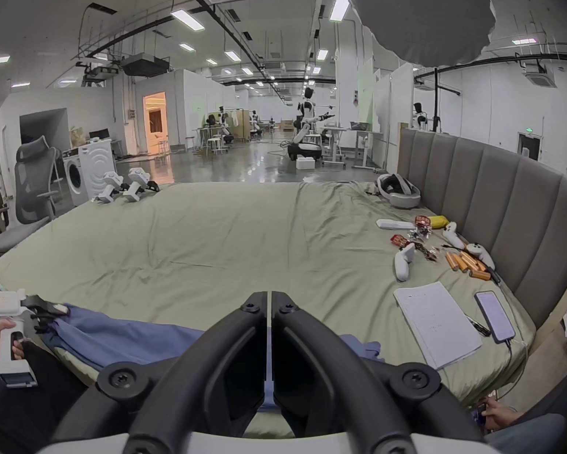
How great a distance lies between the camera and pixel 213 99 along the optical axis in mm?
6229

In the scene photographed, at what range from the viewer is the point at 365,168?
12.345 ft

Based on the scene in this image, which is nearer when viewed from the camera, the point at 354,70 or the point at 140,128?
the point at 354,70

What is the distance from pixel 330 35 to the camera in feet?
14.807

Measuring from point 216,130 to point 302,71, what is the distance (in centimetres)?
378.9

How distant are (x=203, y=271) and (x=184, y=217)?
35.9 centimetres

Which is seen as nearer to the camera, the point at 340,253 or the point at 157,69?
the point at 340,253

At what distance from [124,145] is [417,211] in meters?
8.010

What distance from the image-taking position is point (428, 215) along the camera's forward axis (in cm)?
73.9

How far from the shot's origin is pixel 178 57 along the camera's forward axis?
4.967 metres

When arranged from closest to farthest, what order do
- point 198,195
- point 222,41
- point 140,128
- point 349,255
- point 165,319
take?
point 165,319
point 349,255
point 198,195
point 222,41
point 140,128

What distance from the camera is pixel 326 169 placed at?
364.7 centimetres

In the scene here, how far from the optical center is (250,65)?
19.275 ft

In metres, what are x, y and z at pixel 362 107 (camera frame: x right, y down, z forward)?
(1.629, -2.350, 3.560)

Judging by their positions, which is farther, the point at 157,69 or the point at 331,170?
the point at 157,69

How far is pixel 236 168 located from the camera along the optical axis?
379.8 centimetres

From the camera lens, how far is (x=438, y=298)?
38.7 centimetres

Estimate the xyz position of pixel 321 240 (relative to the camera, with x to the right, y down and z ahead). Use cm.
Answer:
(11.7, 4.1, 63.3)

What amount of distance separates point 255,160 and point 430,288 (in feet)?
14.309

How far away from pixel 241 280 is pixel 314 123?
4.111 metres

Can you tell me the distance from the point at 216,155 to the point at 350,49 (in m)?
4.895

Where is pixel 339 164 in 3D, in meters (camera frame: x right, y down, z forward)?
(1.141, -1.221, 3.964)

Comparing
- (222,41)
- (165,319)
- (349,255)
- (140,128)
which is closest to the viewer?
(165,319)
